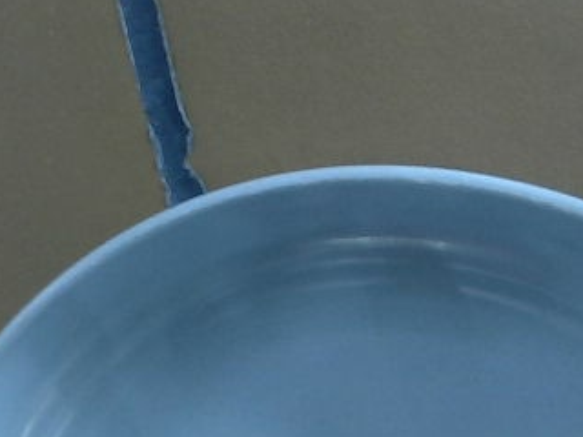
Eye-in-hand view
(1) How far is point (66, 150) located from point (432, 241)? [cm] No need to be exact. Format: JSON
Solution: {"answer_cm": 9}
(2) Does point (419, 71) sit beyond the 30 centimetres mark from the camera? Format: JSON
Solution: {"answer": false}
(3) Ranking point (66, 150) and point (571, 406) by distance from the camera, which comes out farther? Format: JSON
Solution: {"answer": "point (66, 150)"}
